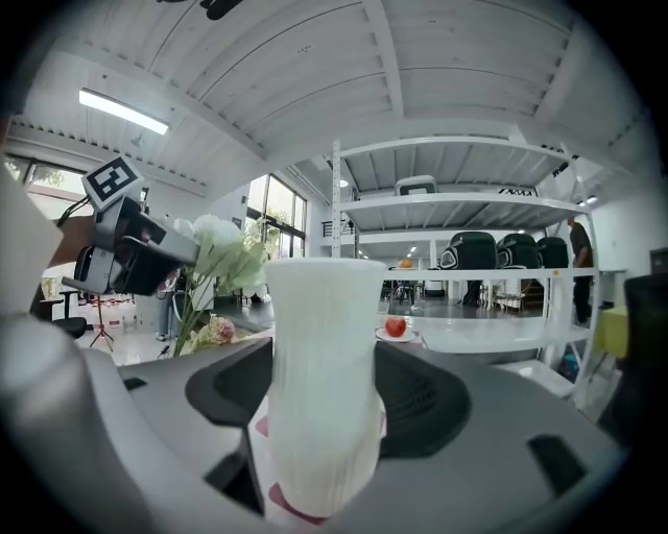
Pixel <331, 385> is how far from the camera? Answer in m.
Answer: 0.072 metres.
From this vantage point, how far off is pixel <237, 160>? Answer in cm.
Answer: 209.4 centimetres.
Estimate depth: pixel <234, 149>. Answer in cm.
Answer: 186.9 centimetres.
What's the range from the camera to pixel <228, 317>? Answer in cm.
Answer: 232.2 centimetres.
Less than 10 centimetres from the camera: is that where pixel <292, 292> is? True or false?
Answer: True.
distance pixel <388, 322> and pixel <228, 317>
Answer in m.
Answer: 2.650 metres.
